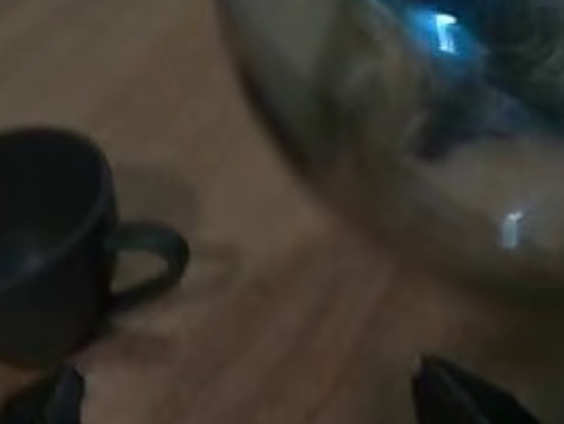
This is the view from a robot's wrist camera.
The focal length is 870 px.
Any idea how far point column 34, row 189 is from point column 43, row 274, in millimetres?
approximately 74 millimetres
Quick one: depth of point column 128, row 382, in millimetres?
approximately 289 millimetres
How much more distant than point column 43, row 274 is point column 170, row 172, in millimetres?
approximately 118 millimetres
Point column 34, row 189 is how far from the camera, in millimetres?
approximately 324 millimetres
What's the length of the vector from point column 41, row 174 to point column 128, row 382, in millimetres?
approximately 88 millimetres
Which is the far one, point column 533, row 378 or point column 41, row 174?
point column 41, row 174
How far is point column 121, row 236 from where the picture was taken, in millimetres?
approximately 282 millimetres
